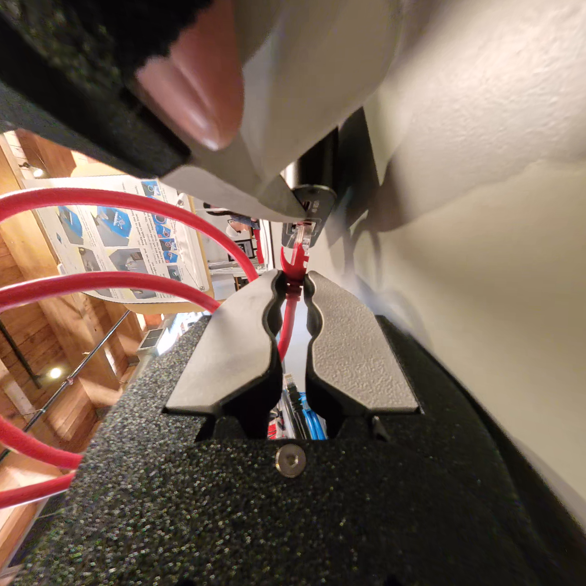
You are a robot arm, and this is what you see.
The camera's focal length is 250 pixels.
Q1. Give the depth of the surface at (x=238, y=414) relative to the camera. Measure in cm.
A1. 6.7 cm.

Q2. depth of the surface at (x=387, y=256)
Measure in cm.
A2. 9.9 cm.

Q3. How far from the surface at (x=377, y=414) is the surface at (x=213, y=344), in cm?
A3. 5.3 cm.

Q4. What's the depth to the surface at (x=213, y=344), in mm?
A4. 82 mm.

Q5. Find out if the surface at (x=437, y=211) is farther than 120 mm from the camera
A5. No.

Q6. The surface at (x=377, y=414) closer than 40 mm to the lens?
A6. No.

